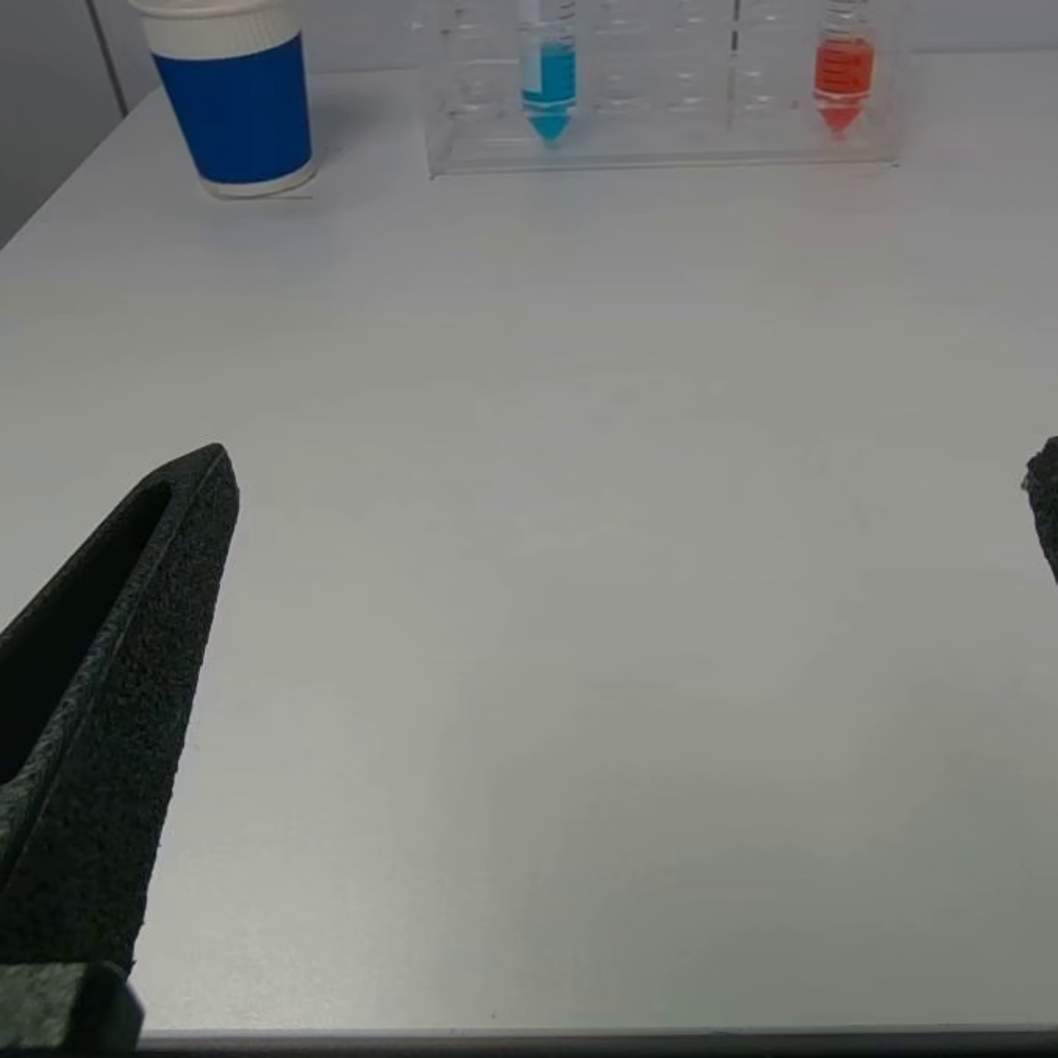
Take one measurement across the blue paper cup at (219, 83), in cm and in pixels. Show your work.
True span ≈ 6.5 cm
Edges: (166, 88), (304, 76)
Apparent span = √((304 − 166)² + (88 − 76)²) = 139 px
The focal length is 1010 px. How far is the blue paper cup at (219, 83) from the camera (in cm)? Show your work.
Depth = focal length × true span / apparent span = 1010 × 6.5 / 139 = 47.2 cm
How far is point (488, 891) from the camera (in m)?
0.233
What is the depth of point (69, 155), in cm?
75.5
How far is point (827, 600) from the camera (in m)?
0.295
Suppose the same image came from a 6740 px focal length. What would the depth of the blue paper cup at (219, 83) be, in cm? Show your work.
Depth = focal length × true span / apparent span = 6740 × 6.5 / 139 = 315.2 cm
